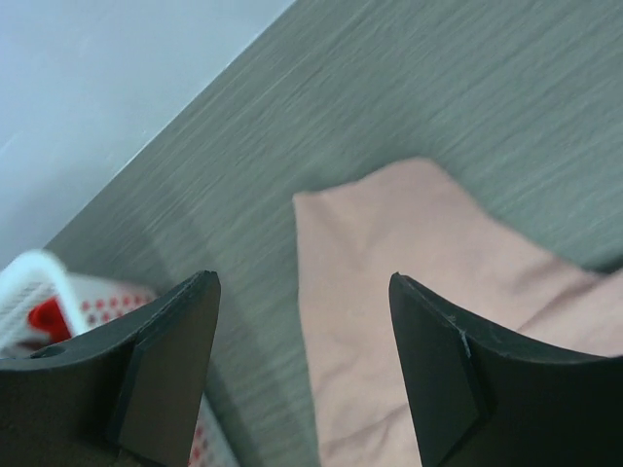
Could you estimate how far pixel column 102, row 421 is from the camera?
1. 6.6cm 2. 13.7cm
1.
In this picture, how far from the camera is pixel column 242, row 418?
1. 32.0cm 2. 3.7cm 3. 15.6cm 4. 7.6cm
1.
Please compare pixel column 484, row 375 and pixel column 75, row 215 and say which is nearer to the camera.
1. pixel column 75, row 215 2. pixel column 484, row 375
2.
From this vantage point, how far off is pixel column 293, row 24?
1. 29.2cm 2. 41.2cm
1.
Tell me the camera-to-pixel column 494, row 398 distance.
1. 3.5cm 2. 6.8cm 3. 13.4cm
2.
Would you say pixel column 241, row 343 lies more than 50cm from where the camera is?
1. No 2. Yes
1.
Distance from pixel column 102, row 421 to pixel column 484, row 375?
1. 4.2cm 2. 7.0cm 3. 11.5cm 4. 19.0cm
2.
